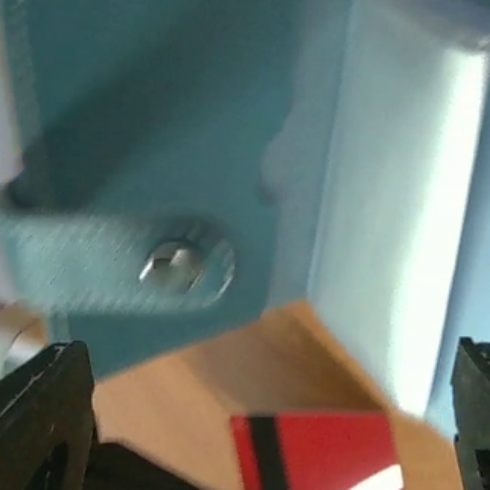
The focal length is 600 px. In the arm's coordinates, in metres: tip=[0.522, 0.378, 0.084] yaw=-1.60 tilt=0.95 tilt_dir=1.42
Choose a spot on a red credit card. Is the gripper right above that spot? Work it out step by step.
Red credit card: at (318, 470)
Spot straight below the gripper: (470, 276)
Offset right in the image ~ -0.048 m
Offset up in the image ~ -0.098 m
Image right, in the arm's axes = (cos(yaw), sin(yaw)) = (cos(-1.60), sin(-1.60)) = (-0.029, -1.000)
Image up, in the arm's axes = (-sin(yaw), cos(yaw)) = (1.000, -0.029)
Move = offset right * image right + offset up * image up = -0.048 * (-0.029, -1.000) + (-0.098) * (1.000, -0.029) = (-0.097, 0.051) m
New position = tip + move = (0.522, 0.378) + (-0.097, 0.051) = (0.425, 0.429) m
Length of the move = sqrt((-0.097)**2 + 0.051**2) = 0.110 m
Lined up (within 0.02 m)? 0.110 >= 0.02, so no
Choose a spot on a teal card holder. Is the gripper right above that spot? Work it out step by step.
Teal card holder: at (178, 96)
Spot straight below the gripper: (470, 276)
Offset right in the image ~ -0.042 m
Offset up in the image ~ 0.036 m
Image right, in the arm's axes = (cos(yaw), sin(yaw)) = (cos(-1.60), sin(-1.60)) = (-0.029, -1.000)
Image up, in the arm's axes = (-sin(yaw), cos(yaw)) = (1.000, -0.029)
Move = offset right * image right + offset up * image up = -0.042 * (-0.029, -1.000) + 0.036 * (1.000, -0.029) = (0.037, 0.041) m
New position = tip + move = (0.522, 0.378) + (0.037, 0.041) = (0.559, 0.419) m
Length of the move = sqrt(0.037**2 + 0.041**2) = 0.055 m
Lined up (within 0.02 m)? 0.055 >= 0.02, so no
